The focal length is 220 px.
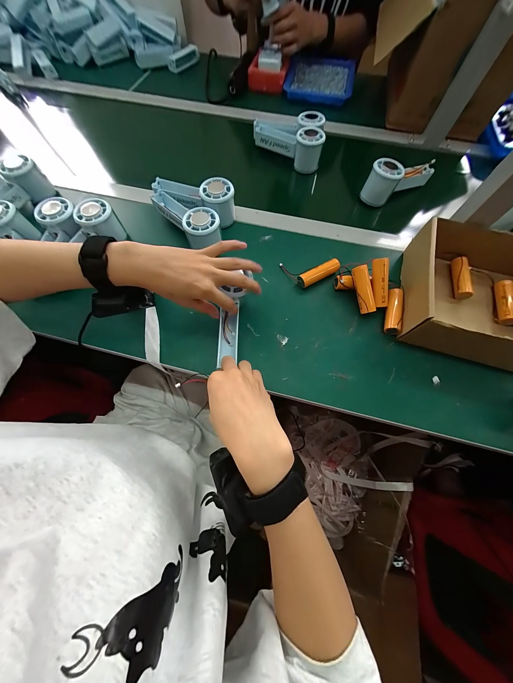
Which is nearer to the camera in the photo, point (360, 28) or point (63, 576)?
point (63, 576)

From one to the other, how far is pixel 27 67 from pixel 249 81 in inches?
25.42

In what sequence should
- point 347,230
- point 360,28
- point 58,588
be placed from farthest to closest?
point 360,28, point 347,230, point 58,588

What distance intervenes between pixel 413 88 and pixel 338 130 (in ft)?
0.48

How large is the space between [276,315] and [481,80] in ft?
1.97

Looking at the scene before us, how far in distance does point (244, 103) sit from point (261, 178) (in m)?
0.23

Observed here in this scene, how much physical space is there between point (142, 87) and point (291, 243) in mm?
697

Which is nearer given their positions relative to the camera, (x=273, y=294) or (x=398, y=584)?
(x=273, y=294)

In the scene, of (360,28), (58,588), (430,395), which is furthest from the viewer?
(360,28)

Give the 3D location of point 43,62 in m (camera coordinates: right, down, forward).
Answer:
(-0.575, -0.754, 0.596)

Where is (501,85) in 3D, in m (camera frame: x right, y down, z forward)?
(0.476, -0.497, 0.428)

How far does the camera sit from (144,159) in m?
0.71

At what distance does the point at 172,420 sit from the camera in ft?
1.33

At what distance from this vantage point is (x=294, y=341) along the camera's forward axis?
1.097ft

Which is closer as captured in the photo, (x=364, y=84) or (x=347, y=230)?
(x=347, y=230)

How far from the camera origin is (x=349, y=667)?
15.9 centimetres

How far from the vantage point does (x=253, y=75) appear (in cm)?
56.5

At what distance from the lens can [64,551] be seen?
0.490 ft

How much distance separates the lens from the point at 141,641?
0.12 m

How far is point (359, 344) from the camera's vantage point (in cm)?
33.1

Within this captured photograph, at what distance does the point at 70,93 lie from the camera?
61.5cm

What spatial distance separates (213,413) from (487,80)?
76.4 cm

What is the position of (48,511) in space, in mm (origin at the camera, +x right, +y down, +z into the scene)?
(-153, 125, 162)
